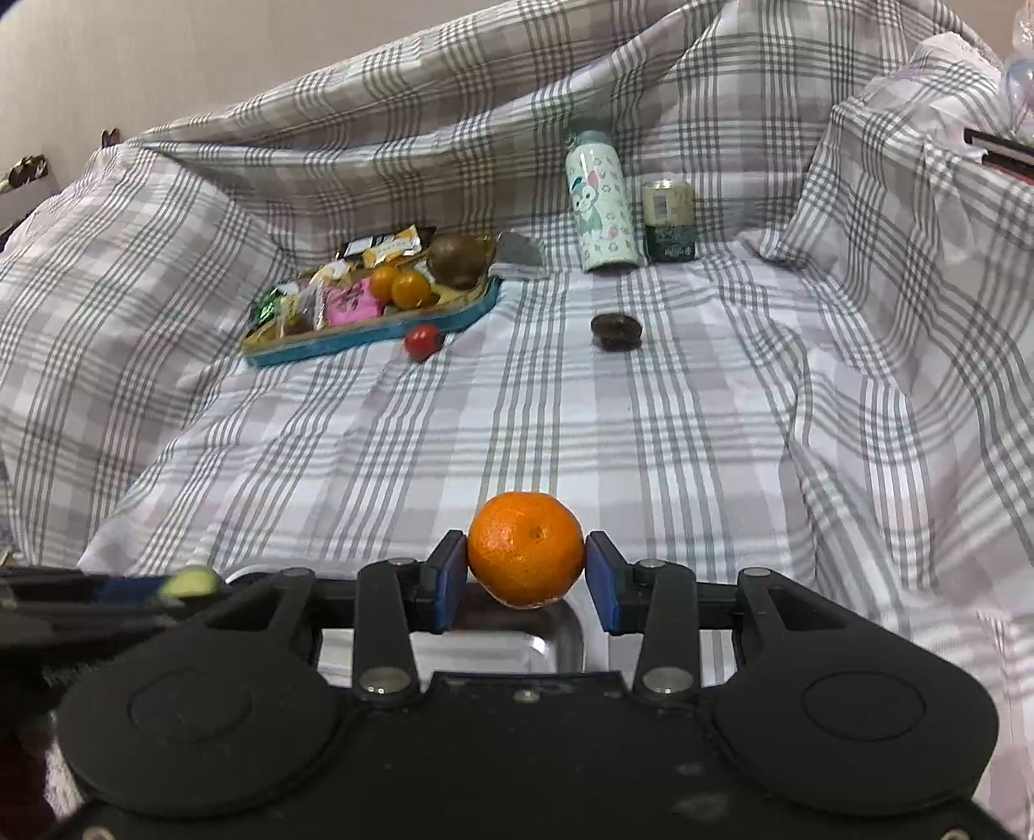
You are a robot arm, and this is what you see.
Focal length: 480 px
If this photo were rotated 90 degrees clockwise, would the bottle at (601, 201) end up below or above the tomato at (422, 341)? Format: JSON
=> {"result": "below"}
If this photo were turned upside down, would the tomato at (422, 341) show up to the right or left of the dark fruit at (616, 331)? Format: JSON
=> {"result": "right"}
